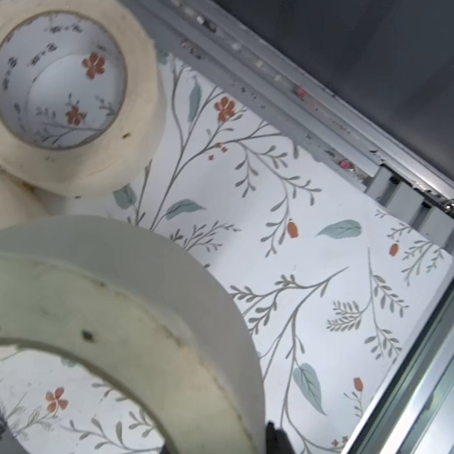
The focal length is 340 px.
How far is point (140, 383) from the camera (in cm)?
7.1
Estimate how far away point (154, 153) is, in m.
0.238
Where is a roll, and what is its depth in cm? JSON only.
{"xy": [59, 89], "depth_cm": 24.3}
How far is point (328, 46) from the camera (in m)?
0.259
